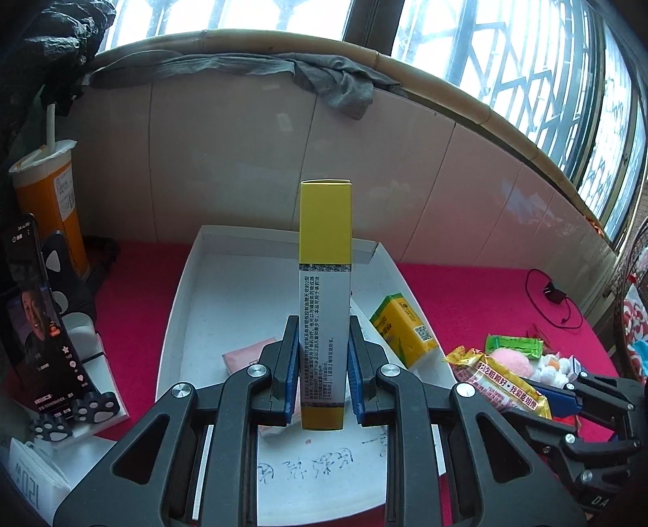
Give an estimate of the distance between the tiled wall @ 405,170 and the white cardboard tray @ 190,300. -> As the crow flies, the tiled wall @ 405,170 to the white cardboard tray @ 190,300 is 31.4 centimeters.
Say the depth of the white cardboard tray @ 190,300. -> The camera sees the white cardboard tray @ 190,300 at a depth of 23.9 centimeters.
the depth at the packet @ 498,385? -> In this image, the depth of the packet @ 498,385 is roughly 9.9 centimeters.
